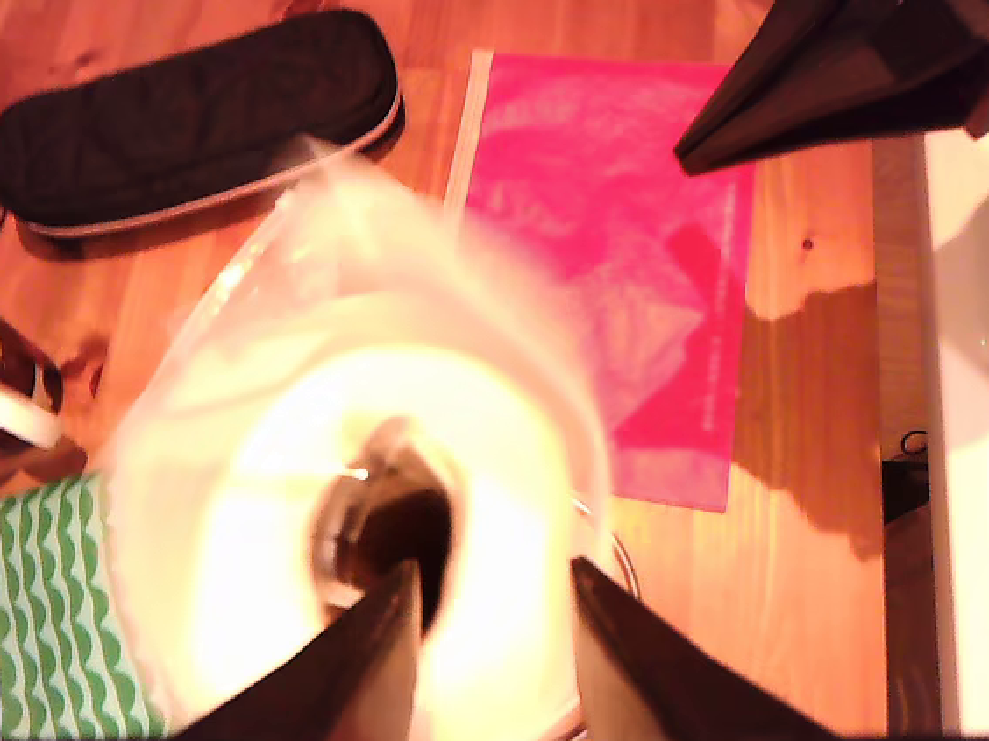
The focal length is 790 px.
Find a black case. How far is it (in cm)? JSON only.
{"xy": [186, 132], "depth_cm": 43.8}
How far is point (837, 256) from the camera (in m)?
0.420
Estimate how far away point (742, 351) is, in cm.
41.0
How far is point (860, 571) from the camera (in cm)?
37.1
